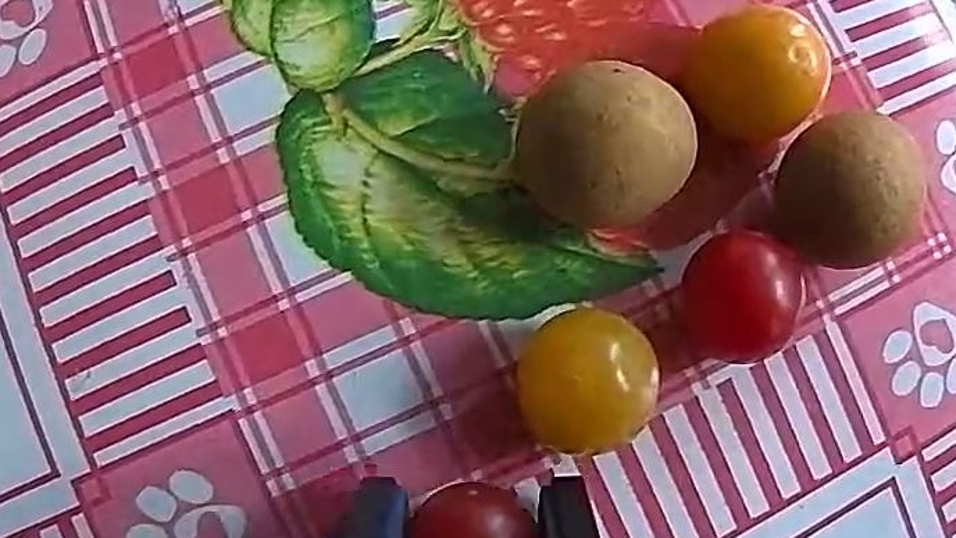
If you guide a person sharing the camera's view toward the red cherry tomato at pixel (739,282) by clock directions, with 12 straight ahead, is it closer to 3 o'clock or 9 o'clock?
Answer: 3 o'clock
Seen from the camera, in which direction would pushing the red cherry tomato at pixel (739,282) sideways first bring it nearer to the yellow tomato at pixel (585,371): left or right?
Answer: Left
